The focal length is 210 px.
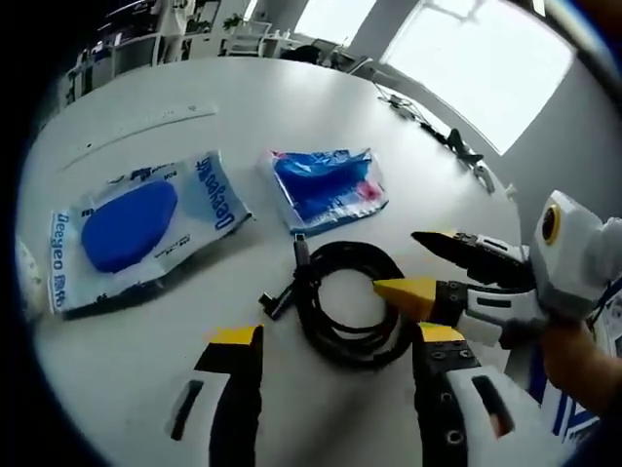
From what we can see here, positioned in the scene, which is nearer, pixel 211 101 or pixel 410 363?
pixel 410 363

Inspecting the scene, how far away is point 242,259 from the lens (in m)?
0.154

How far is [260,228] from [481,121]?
218.4 cm

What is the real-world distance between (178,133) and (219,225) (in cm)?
18.9

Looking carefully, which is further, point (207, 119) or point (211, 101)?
point (211, 101)

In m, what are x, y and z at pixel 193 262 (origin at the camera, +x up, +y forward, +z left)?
(-0.021, 0.138, 0.090)

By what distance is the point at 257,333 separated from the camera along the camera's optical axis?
10.2cm

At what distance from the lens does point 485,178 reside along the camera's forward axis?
22.66 inches

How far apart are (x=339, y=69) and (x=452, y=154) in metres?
2.095

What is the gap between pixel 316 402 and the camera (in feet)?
0.351

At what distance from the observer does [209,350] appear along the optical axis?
78mm

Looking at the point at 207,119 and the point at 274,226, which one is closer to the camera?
the point at 274,226

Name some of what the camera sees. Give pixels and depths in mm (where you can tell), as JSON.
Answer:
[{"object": "coiled black cable", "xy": [346, 303]}, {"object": "white table", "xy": [244, 107], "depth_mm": 291}]

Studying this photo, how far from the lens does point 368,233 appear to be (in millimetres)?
211

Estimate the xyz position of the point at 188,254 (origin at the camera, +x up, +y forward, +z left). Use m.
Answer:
(-0.014, 0.122, 0.084)

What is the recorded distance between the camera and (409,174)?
0.332 m

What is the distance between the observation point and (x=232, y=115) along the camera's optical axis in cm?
26.7

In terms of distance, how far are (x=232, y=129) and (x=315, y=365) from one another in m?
0.289
